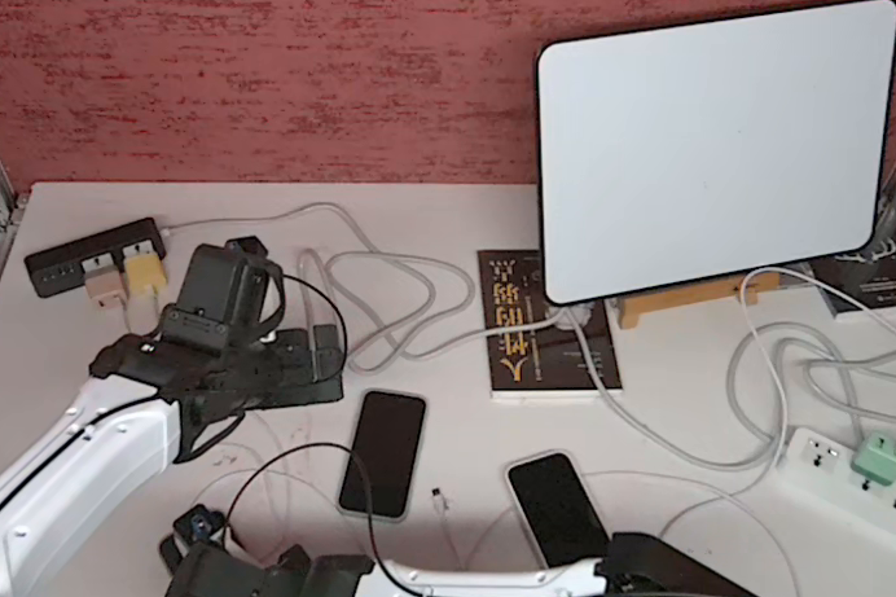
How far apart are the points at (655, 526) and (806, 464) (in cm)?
17.6
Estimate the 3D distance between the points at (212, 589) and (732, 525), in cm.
55.0
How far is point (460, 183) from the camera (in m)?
1.25
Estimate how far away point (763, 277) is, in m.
1.09
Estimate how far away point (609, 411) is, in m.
1.03
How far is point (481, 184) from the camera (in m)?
1.25
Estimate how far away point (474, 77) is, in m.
1.12
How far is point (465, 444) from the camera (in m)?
1.00
